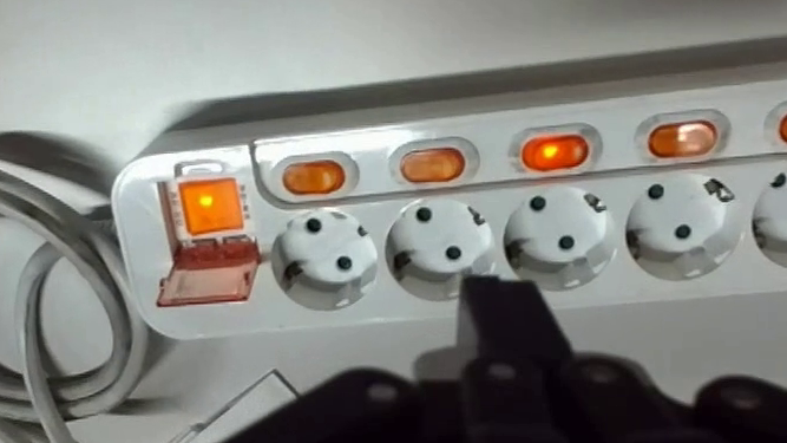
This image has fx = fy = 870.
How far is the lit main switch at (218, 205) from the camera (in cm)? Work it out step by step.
True size ≈ 2.2 cm
Opposite edges: (182, 210), (241, 202)
Size in the image = √((241 − 182)² + (210 − 202)²) = 60 px
Depth = focal length × true size ÷ size in the image = 870 × 2.2 ÷ 60 = 31.9 cm
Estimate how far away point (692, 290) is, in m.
0.309
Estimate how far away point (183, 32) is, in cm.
33.0
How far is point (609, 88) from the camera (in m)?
0.309
